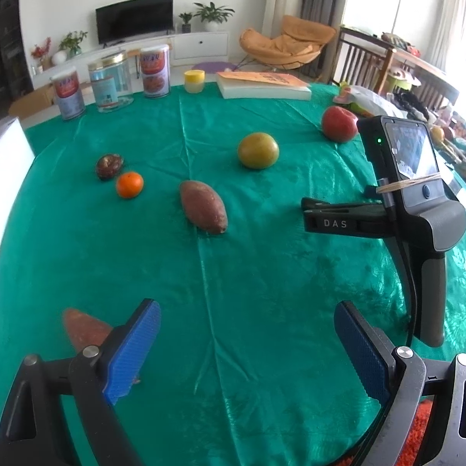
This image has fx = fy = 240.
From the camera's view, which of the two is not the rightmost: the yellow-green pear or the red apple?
The yellow-green pear.
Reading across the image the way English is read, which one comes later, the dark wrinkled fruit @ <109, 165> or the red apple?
The red apple.
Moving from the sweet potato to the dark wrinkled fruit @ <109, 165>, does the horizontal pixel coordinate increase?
No.
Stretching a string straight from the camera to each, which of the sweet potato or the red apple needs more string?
The red apple.
